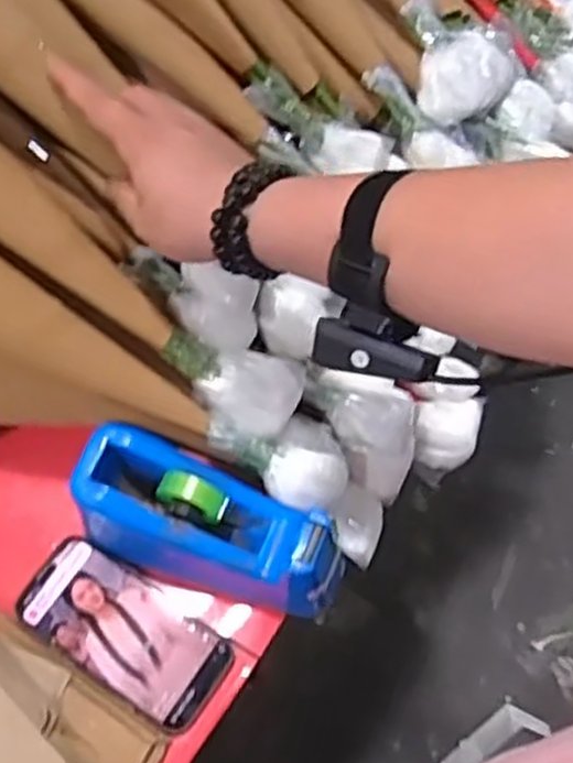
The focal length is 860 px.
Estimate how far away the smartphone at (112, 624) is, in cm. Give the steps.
Edge pixels: (39, 570), (210, 699)
Real size across the line of sight: about 16.3 cm
Size in pixels = sqrt((210 - 39)^2 + (699 - 570)^2) = 214 px
Depth = focal length * real size / size in pixels = 860 * 16.3 / 214 = 65.5 cm
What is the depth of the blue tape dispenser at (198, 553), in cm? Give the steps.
Edge pixels: (74, 467), (336, 591)
Real size across the line of sight: about 21.8 cm
Size in pixels = sqrt((336 - 74)^2 + (591 - 467)^2) = 290 px
Depth = focal length * real size / size in pixels = 860 * 21.8 / 290 = 64.6 cm
